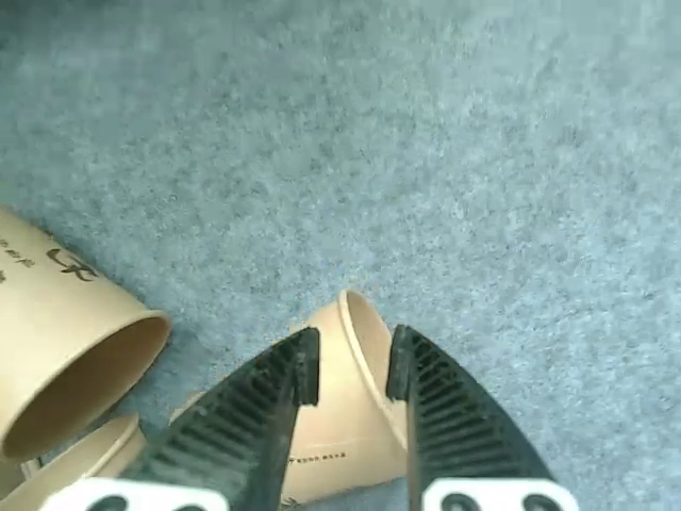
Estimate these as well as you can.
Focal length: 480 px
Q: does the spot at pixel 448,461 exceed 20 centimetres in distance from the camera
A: nope
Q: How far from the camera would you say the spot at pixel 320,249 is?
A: 21.4 centimetres
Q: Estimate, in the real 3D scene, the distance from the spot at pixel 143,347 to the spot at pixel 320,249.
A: 9.2 centimetres
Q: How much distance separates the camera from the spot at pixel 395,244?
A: 21.3 centimetres
